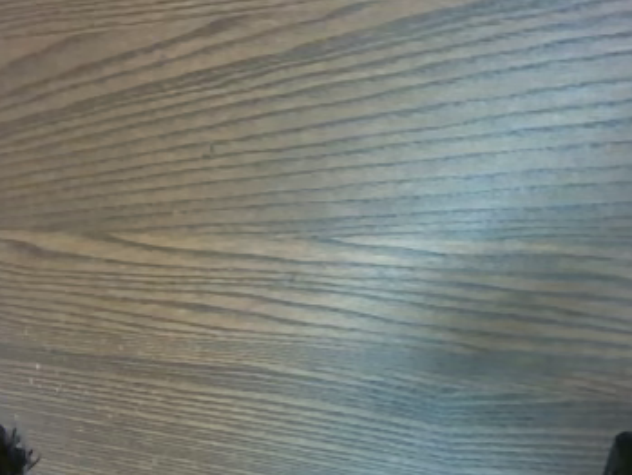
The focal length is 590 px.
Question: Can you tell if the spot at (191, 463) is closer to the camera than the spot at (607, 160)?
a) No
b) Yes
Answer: a)

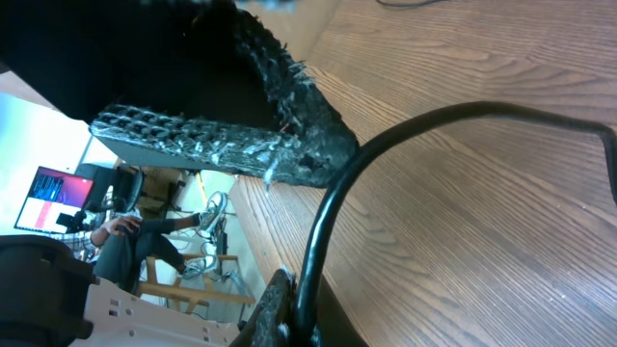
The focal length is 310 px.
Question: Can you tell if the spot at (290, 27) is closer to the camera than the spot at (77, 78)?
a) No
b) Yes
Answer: a)

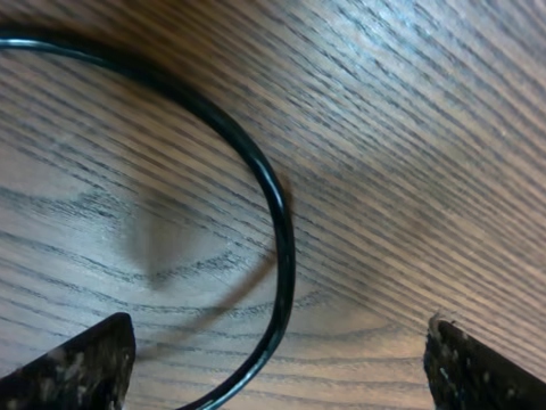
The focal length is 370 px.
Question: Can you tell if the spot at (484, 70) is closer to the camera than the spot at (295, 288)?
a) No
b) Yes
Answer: b)

